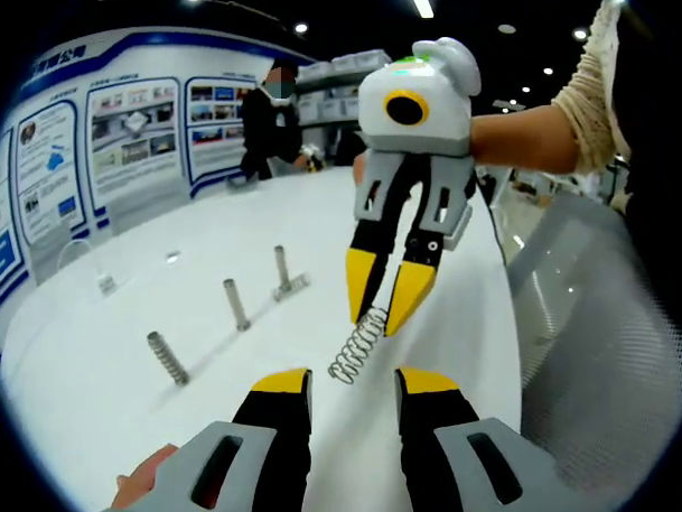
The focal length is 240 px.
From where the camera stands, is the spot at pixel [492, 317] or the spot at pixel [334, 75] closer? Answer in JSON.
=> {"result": "spot at pixel [492, 317]"}
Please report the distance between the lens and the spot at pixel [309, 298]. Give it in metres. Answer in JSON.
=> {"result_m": 0.280}
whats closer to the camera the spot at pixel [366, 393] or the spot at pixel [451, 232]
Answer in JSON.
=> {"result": "spot at pixel [451, 232]"}
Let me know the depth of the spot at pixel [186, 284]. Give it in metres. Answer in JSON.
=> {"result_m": 0.315}
